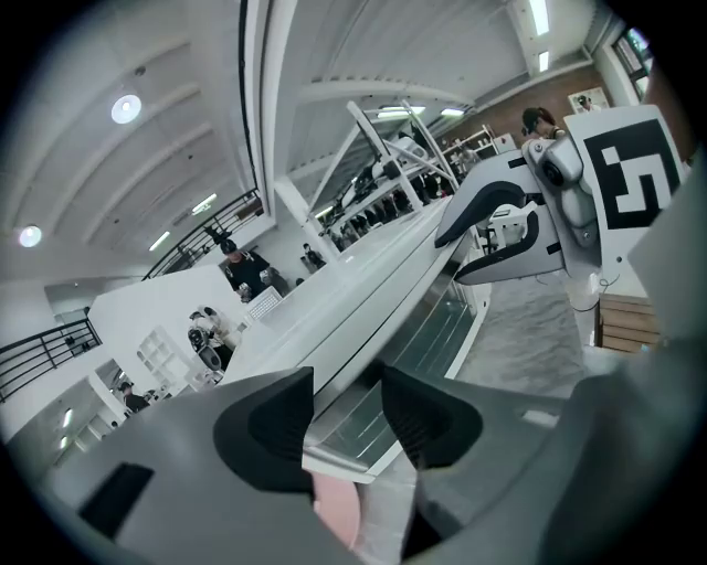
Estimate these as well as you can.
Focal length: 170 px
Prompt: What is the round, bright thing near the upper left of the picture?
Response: A ceiling light

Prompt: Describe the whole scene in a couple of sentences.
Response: A tilted fisheye view shows a large, bright indoor space with a pale ceiling, lights and black railings, and several people in the background. A long white counter or cabinet with glass on its side runs through the middle, with a gripper's dark-tipped jaws in the foreground and another gripper at the right.

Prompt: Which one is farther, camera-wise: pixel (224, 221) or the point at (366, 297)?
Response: Pixel (224, 221)

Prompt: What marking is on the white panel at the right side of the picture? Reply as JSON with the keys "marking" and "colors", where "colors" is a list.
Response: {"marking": "square blocky fiducial-style marker", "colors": ["black", "white"]}

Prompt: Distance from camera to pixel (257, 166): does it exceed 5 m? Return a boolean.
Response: False

